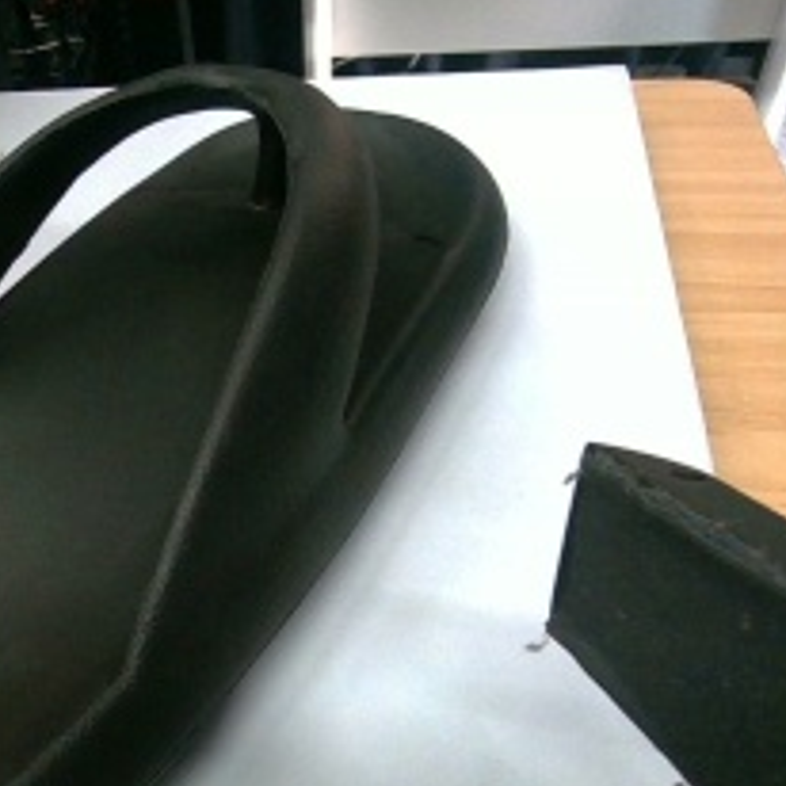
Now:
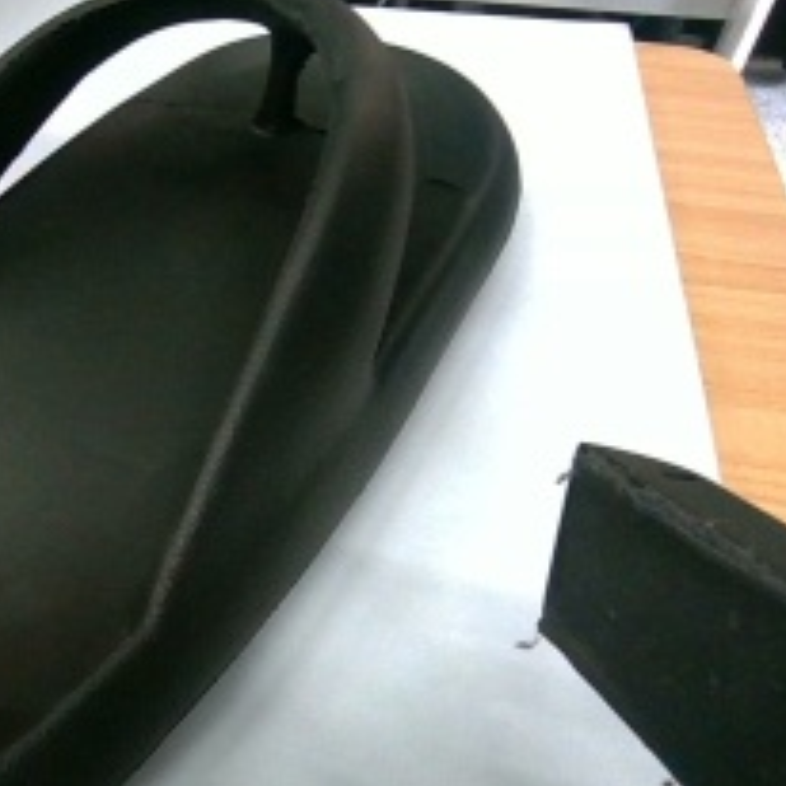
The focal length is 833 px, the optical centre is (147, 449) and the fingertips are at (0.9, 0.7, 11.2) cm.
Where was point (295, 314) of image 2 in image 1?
[256, 378]
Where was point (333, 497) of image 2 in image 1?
[314, 548]
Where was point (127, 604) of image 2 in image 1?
[111, 659]
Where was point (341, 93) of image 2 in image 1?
[298, 169]
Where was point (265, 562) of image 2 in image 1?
[243, 609]
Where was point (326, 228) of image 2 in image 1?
[281, 296]
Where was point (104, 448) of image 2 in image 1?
[98, 516]
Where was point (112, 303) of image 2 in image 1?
[111, 379]
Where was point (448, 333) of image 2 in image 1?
[432, 381]
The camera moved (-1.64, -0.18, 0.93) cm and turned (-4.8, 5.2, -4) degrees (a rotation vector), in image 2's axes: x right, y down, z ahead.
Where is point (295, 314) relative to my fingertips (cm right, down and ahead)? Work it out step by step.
Same point in image 1: (256, 378)
Lens distortion: small
With the camera's turn undone = (256, 378) rotated by (4.8, -5.2, 4) degrees = (188, 313)
Disparity in x = 188 - 295 = -107 px
Pixels from centre = 188 - 147 = 41 px
Depth = (focal length * move right - pixels from centre * move ahead) / disparity = (833 * (-1.64) - 41 * 0.93) / (-107) = (-1366.12 - 38.13) / (-107) = -1404.25 / (-107) = 13.1 cm
Right of the camera = (x - centre x) * depth / focal length = (295 - 147) * 13.1 / 833 = 2.3 cm
Down from the camera = (y - centre y) * depth / focal length = (314 - 449) * 13.1 / 833 = -2.1 cm
From the fingertips = (right, down, depth) - fingertips = (2.3, -2.1, 13.1) - (0.9, 0.7, 11.2) = (1.4, -2.8, 1.9) cm
Is that point where the fingertips would close? no
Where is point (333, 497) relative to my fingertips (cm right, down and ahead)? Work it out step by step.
Same point in image 1: (314, 548)
Lens distortion: small
With the camera's turn undone = (314, 548) rotated by (4.8, -5.2, 4) degrees = (231, 485)
Disparity in x = 231 - 333 = -102 px
Pixels from centre = 231 - 147 = 84 px
Depth = (focal length * move right - pixels from centre * move ahead) / disparity = (833 * (-1.64) - 84 * 0.93) / (-102) = (-1366.12 - 78.12) / (-102) = -1444.24 / (-102) = 14.2 cm
Right of the camera = (x - centre x) * depth / focal length = (333 - 147) * 14.2 / 833 = 3.2 cm
Down from the camera = (y - centre y) * depth / focal length = (497 - 449) * 14.2 / 833 = 0.8 cm
From the fingertips = (right, down, depth) - fingertips = (3.2, 0.8, 14.2) - (0.9, 0.7, 11.2) = (2.3, 0.1, 3.0) cm
Is that point where the fingertips would close? no
